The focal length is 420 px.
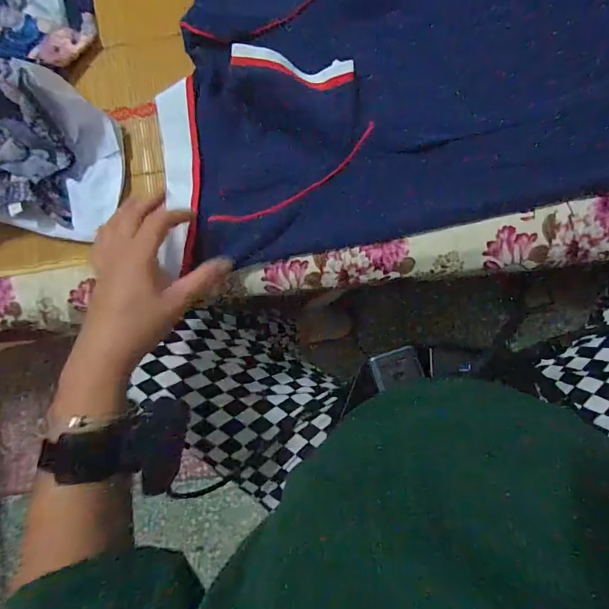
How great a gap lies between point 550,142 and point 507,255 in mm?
117

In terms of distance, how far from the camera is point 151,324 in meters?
0.36

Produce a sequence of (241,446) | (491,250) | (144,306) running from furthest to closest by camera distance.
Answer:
1. (241,446)
2. (491,250)
3. (144,306)

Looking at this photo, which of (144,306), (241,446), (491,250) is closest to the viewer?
(144,306)

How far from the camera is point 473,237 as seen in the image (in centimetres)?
39.7

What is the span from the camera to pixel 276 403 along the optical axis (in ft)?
1.63

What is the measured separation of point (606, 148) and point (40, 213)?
0.58 m

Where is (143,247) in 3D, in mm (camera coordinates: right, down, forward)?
(-129, -49, 359)

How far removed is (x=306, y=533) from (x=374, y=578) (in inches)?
2.87

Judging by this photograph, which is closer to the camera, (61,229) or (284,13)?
(284,13)

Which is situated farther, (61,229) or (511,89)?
(61,229)

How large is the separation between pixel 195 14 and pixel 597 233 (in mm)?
466

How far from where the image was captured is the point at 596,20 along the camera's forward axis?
0.34 metres

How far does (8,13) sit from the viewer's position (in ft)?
1.60

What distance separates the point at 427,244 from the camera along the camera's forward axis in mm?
406

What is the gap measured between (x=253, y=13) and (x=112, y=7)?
180 mm

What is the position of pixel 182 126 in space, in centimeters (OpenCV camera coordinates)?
(-12.7, -19.3, 45.2)

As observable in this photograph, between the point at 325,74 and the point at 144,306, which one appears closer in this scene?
the point at 144,306

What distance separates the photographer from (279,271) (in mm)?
453

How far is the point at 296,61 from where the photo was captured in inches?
16.10

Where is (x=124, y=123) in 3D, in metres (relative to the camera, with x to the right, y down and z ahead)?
(-0.195, -0.202, 0.472)

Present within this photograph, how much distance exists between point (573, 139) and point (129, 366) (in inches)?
17.55

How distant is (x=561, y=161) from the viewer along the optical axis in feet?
1.22
